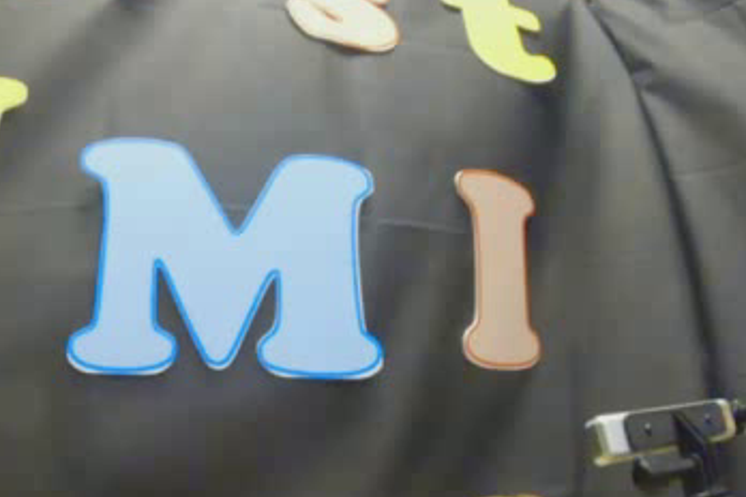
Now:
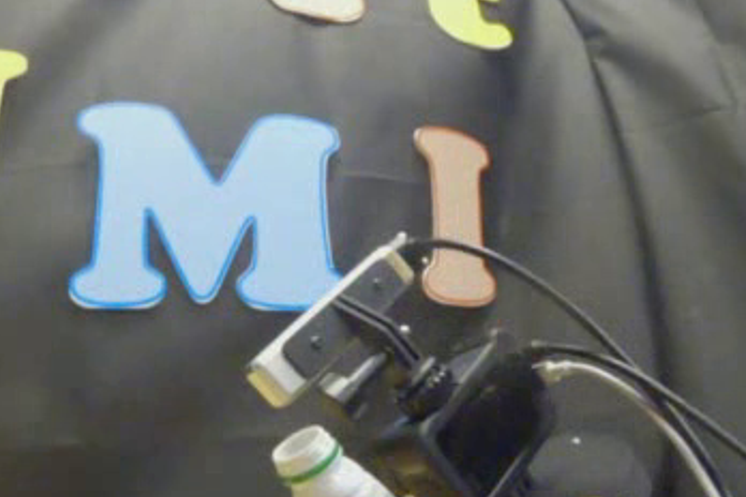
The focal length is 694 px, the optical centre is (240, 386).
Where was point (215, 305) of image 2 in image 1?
[232, 371]
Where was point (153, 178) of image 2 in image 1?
[164, 225]
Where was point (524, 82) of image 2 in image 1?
[569, 120]
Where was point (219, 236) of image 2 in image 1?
[238, 292]
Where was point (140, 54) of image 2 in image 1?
[153, 84]
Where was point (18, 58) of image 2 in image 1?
[17, 87]
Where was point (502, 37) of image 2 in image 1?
[545, 70]
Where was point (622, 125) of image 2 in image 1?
[674, 167]
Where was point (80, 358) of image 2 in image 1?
[78, 428]
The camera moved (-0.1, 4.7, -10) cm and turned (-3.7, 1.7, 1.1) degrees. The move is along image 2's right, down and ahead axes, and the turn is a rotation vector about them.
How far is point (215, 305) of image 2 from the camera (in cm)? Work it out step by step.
Same point in image 1: (232, 371)
Lens distortion: too large to triangulate
Estimated depth ~ 89.7 cm
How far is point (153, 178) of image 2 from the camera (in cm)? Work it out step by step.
Same point in image 1: (164, 225)
Lens distortion: too large to triangulate
Estimated depth ~ 88.6 cm
